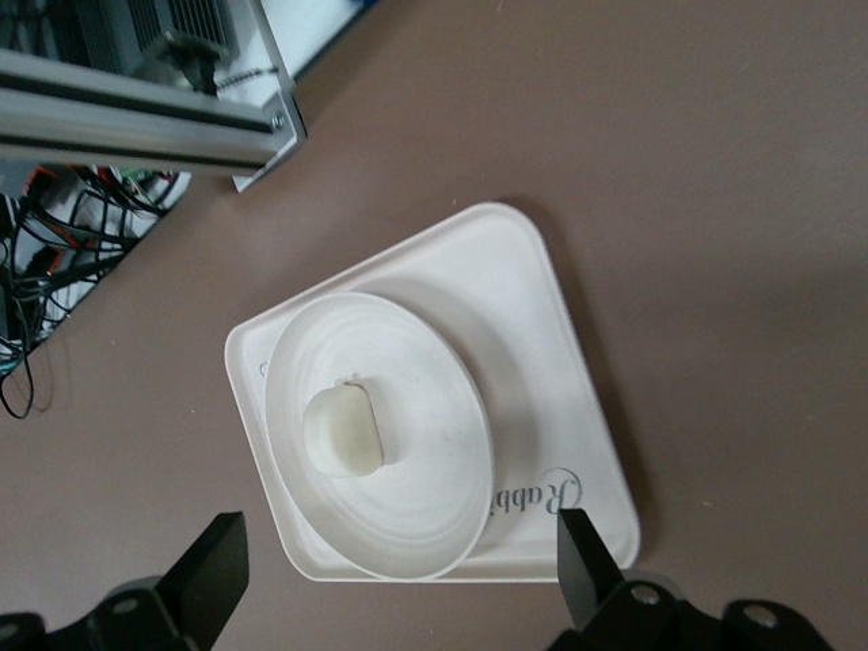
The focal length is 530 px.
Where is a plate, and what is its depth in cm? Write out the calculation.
Pixel: (408, 521)
Opposite edges: (313, 302), (447, 570)
Apparent size = sqrt((447 - 313)**2 + (570 - 302)**2) = 300 px
Physical size ~ 20.1 cm
Depth = focal length * physical size / apparent size = 530 * 20.1 / 300 = 35.5 cm
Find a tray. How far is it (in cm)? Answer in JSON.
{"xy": [475, 274], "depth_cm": 31.1}
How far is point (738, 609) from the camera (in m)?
0.097
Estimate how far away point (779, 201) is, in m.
0.226
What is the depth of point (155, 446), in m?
0.569
